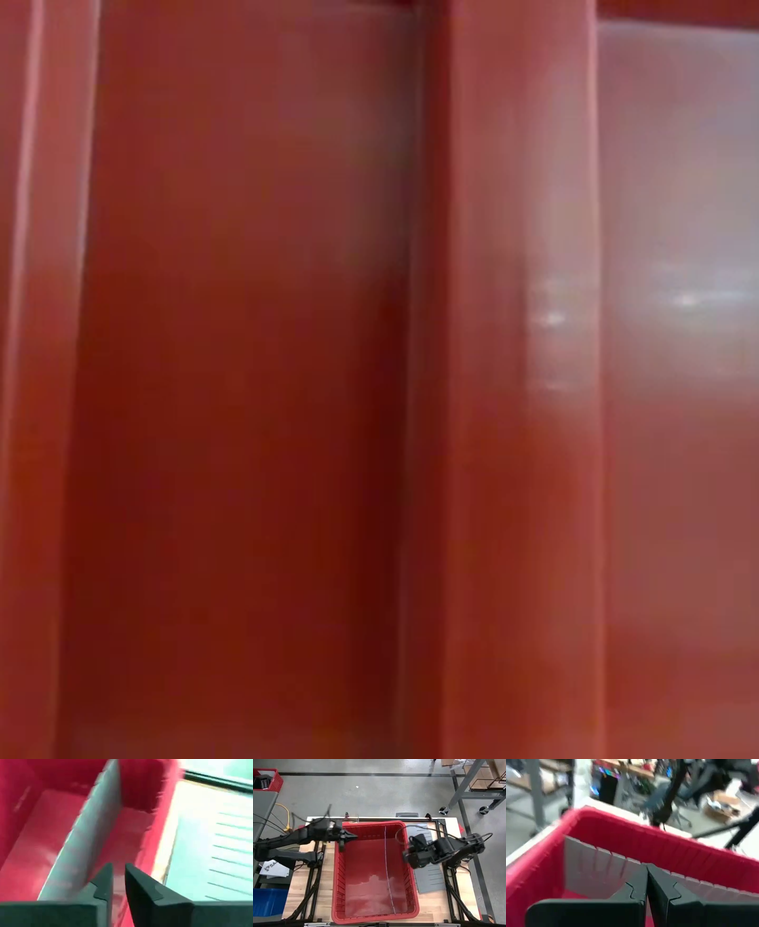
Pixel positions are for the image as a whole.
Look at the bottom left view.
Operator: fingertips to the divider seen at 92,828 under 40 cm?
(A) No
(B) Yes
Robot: B
